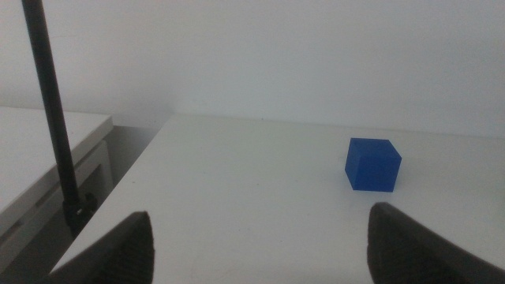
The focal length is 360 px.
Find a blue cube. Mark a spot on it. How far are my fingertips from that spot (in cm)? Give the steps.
Where the fingertips would meet: pixel (264, 235), depth ≈ 11.9 cm
Blue cube: pixel (372, 165), depth ≈ 44.5 cm
Ahead = object depth − fingertip depth = 44.5 − 11.9 = 32.6 cm
Right of the fingertips ≈ 14.6 cm
Down from the fingertips ≈ -0.2 cm
Total distance = √(ahead² + right² + down²) = √(32.6² + 14.6² + (-0.2)²) = 35.7 cm
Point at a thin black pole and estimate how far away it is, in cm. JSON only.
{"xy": [54, 118], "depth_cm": 44.1}
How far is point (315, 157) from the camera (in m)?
0.546
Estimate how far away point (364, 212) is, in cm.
42.5
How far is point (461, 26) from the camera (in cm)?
55.5
